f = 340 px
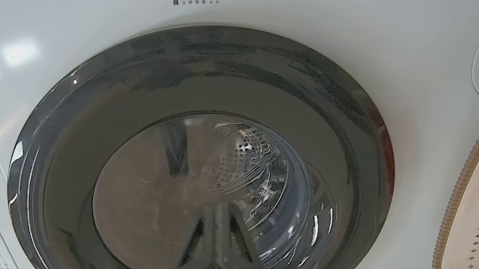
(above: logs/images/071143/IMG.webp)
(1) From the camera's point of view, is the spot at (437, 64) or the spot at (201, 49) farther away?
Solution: spot at (437, 64)
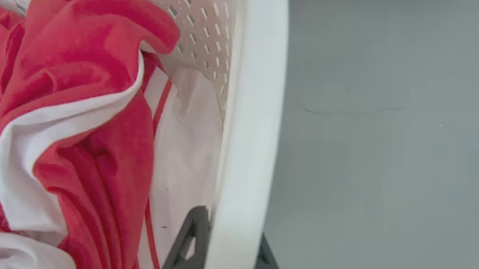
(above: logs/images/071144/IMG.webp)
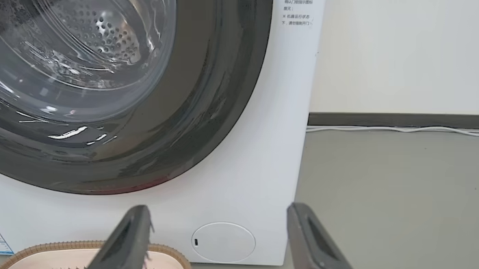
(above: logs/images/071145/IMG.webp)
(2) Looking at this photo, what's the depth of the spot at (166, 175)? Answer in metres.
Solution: 0.429
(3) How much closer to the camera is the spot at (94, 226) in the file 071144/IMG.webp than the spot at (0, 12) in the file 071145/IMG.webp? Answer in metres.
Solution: 0.251
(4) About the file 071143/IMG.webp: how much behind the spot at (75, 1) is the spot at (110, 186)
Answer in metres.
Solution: 0.102
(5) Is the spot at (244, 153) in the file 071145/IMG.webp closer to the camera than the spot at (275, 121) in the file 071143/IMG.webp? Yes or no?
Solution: No.
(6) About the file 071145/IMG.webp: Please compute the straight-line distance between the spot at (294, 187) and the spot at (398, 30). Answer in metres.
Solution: 0.557
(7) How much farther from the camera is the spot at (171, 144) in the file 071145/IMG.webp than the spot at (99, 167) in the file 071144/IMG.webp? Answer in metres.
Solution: 0.260
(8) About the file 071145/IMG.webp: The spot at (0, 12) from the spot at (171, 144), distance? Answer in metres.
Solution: 0.262
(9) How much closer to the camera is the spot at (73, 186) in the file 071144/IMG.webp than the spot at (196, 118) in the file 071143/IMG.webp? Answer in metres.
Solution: 0.299
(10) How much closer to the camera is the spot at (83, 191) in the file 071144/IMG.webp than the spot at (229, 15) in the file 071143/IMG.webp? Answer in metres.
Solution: 0.223
